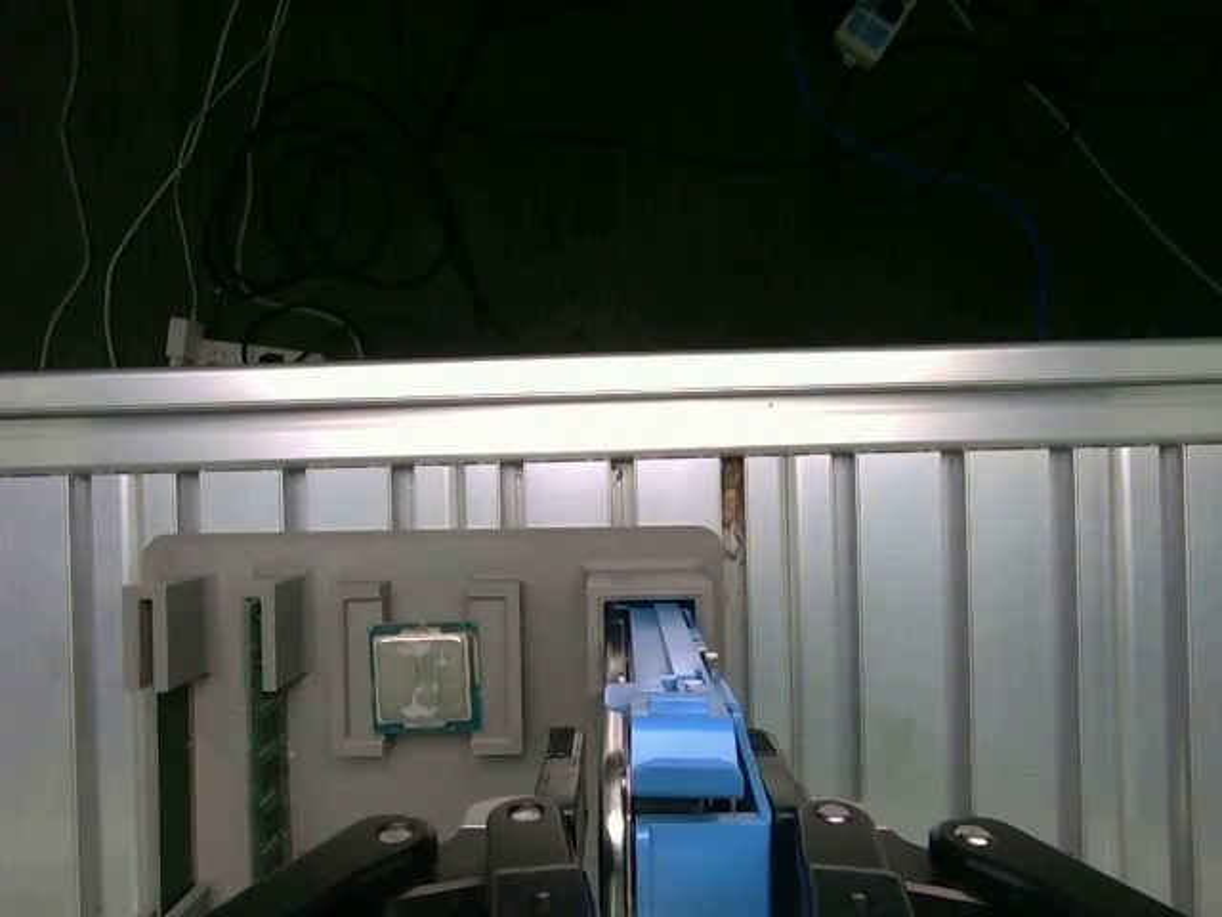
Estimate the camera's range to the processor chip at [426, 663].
It's about 0.253 meters away.
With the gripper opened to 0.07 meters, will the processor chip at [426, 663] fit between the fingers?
yes
